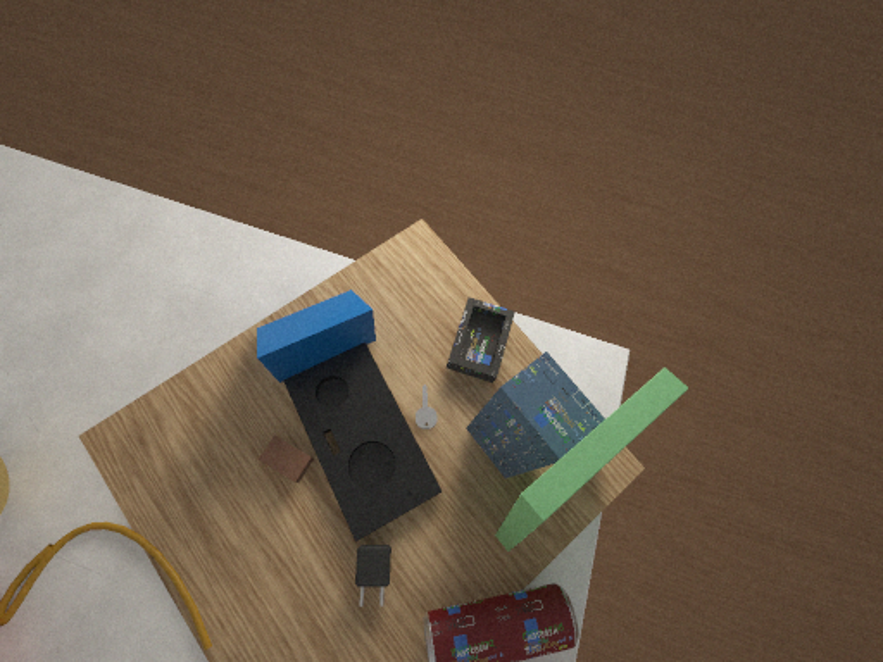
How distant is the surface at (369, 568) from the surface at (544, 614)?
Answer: 16.3 cm
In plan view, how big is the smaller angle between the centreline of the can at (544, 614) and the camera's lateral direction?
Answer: 10°
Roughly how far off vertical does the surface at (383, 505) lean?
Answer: 90°
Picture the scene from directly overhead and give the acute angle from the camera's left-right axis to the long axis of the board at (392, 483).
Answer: 61°
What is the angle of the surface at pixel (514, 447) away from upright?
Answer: 0°
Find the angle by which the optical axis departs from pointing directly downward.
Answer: 21°
